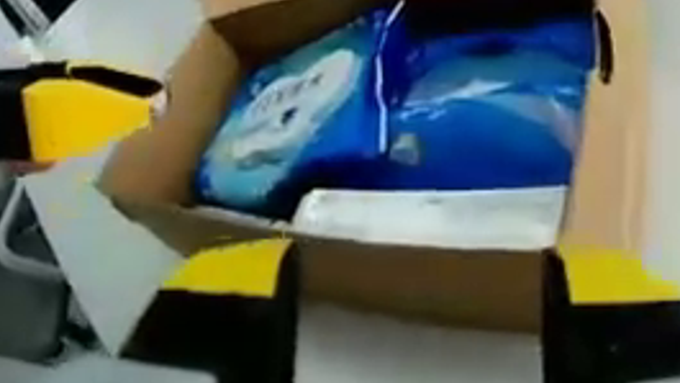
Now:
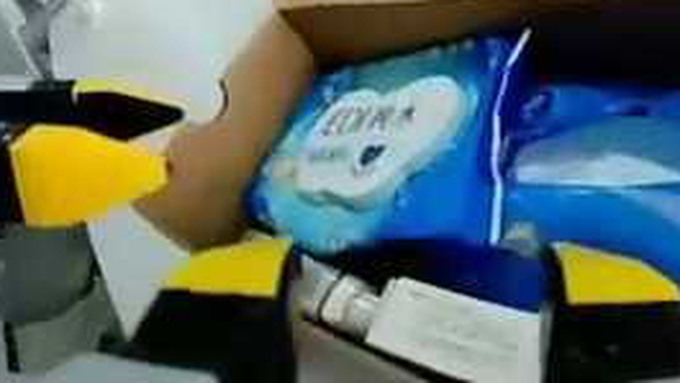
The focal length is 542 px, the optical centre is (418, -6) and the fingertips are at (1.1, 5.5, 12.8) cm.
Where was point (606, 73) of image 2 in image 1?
[471, 26]
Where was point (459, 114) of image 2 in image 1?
[355, 70]
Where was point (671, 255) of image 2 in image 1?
[526, 142]
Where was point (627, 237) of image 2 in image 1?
[493, 134]
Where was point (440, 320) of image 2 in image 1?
[344, 211]
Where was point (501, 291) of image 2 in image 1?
[393, 183]
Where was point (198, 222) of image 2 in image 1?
[156, 205]
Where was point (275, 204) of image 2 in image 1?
[216, 177]
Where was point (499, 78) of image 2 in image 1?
[380, 34]
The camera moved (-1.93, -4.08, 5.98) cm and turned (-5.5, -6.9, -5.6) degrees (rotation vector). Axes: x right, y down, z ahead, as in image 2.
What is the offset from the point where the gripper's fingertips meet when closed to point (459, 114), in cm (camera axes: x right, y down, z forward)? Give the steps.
Same point in image 1: (355, 70)
Lens distortion: small
With the camera's turn undone = (355, 70) rotated by (5.5, 6.9, 5.6) degrees = (416, 14)
Parallax in y = 14 - 114 = -100 px
Pixels from centre = 14 - (-6) = 20 px
Depth = (focal length * move down - pixels from centre * move ahead) / parallax = (542 * (-4.08) - 20 * 5.98) / (-100) = (-2211.36 - 119.6) / (-100) = -2330.96 / (-100) = 23.3 cm
Right of the camera = (x - centre x) * depth / focal length = (459 - 418) * 23.3 / 542 = 1.8 cm
Down from the camera = (y - centre y) * depth / focal length = (114 - (-6)) * 23.3 / 542 = 5.2 cm
From the fingertips = (right, down, depth) - fingertips = (1.8, 5.2, 23.3) - (1.1, 5.5, 12.8) = (0.7, -0.3, 10.5) cm
Between the fingers? no
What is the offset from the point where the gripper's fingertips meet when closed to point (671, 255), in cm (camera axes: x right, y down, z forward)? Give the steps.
Same point in image 1: (526, 142)
Lens distortion: too large to triangulate
Depth by eye ≈ 14.4 cm
Right of the camera ≈ 8.0 cm
Down from the camera ≈ 8.3 cm
From the fingertips = (right, down, depth) - fingertips = (8.0, 8.3, 14.4) - (1.1, 5.5, 12.8) = (6.9, 2.8, 1.6) cm
Between the fingers? no
